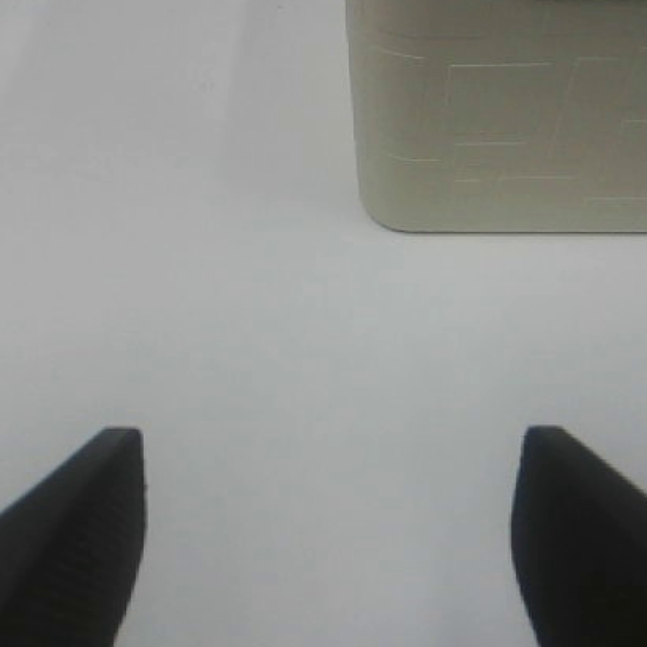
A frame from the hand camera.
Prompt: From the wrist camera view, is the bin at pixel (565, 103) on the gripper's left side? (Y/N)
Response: N

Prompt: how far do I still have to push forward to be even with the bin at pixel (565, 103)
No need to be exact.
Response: About 0.25m.

